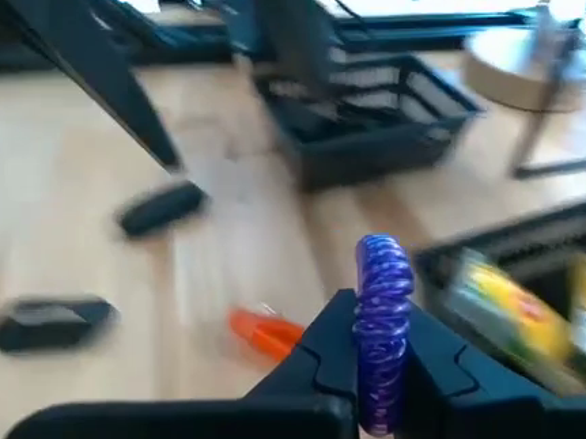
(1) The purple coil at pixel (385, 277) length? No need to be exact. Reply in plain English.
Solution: Measured along its longest side, the purple coil at pixel (385, 277) is about 4cm.
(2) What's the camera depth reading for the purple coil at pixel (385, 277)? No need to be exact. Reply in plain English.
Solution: From the viewpoint of this photo, the purple coil at pixel (385, 277) is 8cm away.
